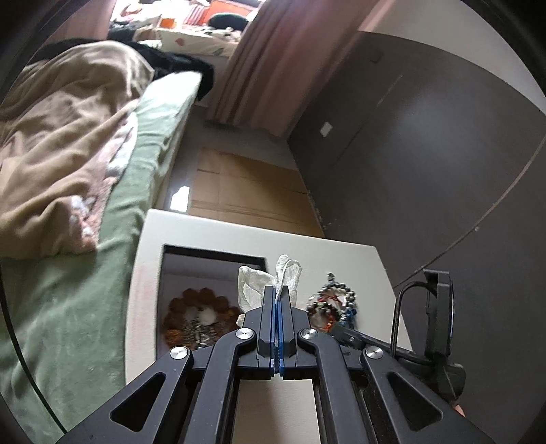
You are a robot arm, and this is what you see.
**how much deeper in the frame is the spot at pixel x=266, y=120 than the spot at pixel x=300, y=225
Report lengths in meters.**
0.329 meters

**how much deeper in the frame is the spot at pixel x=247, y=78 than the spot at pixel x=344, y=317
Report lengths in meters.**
0.810 meters

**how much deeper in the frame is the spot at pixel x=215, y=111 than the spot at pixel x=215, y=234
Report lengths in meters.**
0.960 meters

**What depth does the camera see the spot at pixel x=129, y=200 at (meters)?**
0.248 meters

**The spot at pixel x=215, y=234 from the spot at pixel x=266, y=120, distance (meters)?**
1.420 meters

